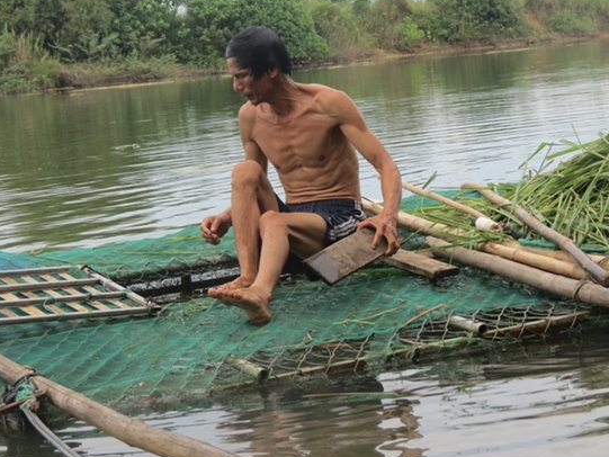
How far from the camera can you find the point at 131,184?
32.3 ft

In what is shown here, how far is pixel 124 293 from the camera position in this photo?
436cm

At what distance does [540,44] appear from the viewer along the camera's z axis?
40821 mm

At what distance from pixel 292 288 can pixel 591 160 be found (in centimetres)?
162

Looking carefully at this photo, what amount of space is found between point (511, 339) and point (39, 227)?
16.5 ft

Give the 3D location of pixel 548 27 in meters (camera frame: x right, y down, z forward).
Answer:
(11.36, -9.35, 43.66)

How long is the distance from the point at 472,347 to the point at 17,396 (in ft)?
5.65

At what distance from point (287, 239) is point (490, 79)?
57.2ft

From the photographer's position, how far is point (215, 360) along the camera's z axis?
3.57 m

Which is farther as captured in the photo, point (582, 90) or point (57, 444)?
point (582, 90)

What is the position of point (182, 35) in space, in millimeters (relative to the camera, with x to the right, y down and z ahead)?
(-4637, -7365, 36122)

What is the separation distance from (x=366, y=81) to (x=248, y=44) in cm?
2043

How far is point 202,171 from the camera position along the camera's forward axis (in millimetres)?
10335

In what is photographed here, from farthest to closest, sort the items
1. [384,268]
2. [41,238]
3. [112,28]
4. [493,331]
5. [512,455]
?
1. [112,28]
2. [41,238]
3. [384,268]
4. [493,331]
5. [512,455]

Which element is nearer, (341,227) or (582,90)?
(341,227)

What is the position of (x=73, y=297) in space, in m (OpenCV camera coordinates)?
(-1.03, 0.31, 4.26)

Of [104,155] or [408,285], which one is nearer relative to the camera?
[408,285]

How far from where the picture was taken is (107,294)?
4.33m

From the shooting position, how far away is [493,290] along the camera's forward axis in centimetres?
419

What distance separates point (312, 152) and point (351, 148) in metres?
0.19

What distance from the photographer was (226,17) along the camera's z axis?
3689 centimetres

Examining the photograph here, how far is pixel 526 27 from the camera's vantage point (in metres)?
42.4

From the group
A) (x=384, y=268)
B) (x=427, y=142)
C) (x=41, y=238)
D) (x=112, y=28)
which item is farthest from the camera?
(x=112, y=28)
